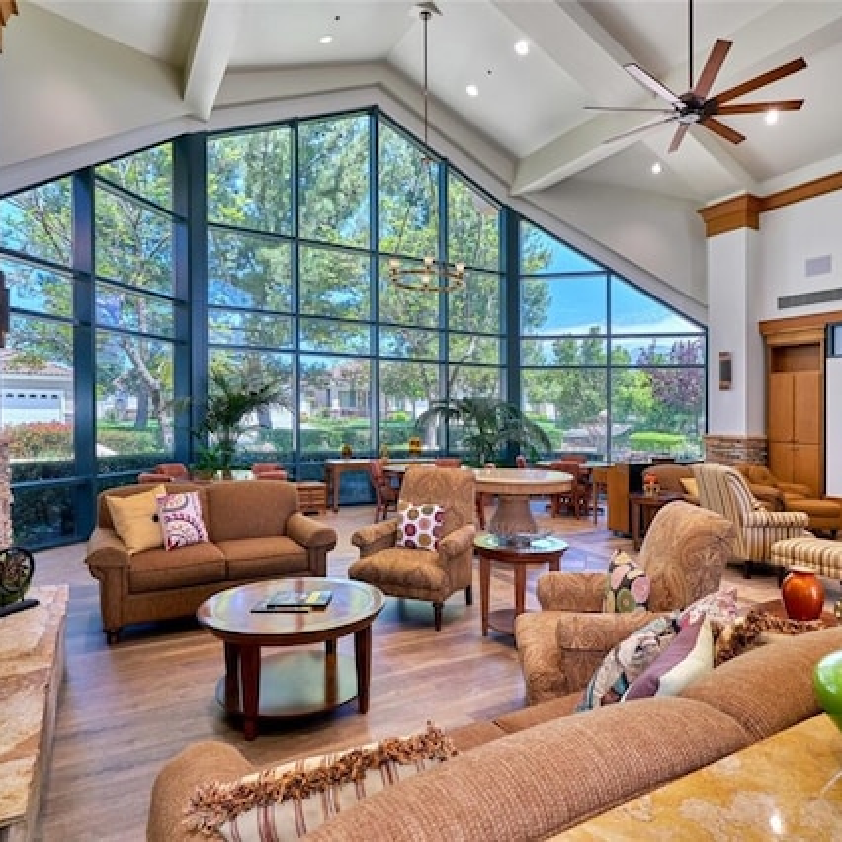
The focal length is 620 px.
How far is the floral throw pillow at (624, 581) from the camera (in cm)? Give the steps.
Edges: (622, 551), (622, 613)
Actual span: about 26.5 cm
Apparent span = 613 - 551 = 62 px
Depth = focal length * actual span / apparent span = 620 * 26.5 / 62 = 265.0 cm
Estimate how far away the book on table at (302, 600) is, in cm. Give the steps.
Edges: (263, 603), (331, 600)
Actual span: about 33.5 cm
Apparent span = sqrt((331 - 263)^2 + (603 - 600)^2) = 68 px
Depth = focal length * actual span / apparent span = 620 * 33.5 / 68 = 305.4 cm
